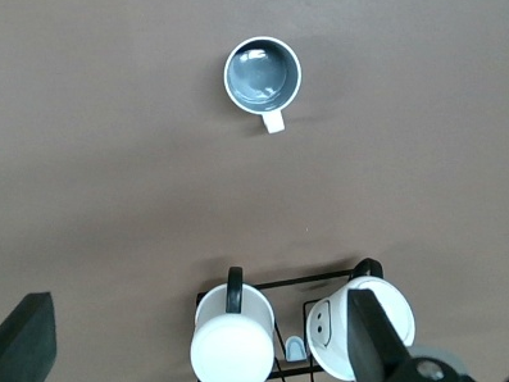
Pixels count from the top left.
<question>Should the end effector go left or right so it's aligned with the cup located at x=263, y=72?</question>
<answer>Right for the cup located at x=263, y=72.</answer>
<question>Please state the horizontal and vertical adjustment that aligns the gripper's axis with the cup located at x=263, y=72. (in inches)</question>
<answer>It's 2.0 in to the right and 2.5 in up in the gripper's frame.</answer>
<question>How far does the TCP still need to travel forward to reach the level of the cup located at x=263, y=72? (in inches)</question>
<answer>About 17.1 in along the axis.</answer>
